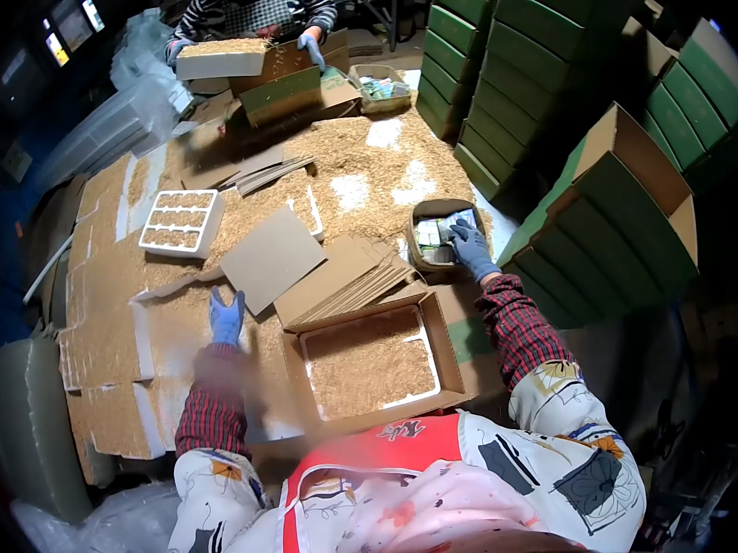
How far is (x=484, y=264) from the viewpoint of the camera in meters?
0.52

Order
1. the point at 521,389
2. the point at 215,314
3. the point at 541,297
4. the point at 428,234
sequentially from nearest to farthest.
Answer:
the point at 521,389 → the point at 215,314 → the point at 541,297 → the point at 428,234

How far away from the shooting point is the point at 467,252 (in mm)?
546

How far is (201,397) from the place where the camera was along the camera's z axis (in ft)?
1.18

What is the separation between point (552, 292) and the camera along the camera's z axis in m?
0.52

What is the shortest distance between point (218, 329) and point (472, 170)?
31.71 inches

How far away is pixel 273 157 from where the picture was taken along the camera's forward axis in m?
0.78

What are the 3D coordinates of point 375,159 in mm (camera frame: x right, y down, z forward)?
(21, -360, 819)

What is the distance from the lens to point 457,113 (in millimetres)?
705

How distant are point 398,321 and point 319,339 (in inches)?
6.15

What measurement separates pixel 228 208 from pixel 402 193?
50.7 cm

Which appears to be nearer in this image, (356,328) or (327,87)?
(356,328)

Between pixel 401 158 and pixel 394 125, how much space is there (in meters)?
0.16

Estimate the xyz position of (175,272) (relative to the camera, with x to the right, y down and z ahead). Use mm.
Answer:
(-530, -12, 646)

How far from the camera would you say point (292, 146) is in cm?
80.0

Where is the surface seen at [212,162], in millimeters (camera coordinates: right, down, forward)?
(-522, -383, 789)

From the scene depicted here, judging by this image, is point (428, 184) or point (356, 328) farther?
point (428, 184)

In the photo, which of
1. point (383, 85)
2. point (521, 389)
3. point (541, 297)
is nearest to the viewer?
point (521, 389)

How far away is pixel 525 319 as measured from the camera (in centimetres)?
41.2

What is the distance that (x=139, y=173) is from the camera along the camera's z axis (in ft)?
2.75

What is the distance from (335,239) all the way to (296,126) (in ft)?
1.41

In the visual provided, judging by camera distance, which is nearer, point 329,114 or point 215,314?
point 215,314

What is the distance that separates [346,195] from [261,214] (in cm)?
25.3
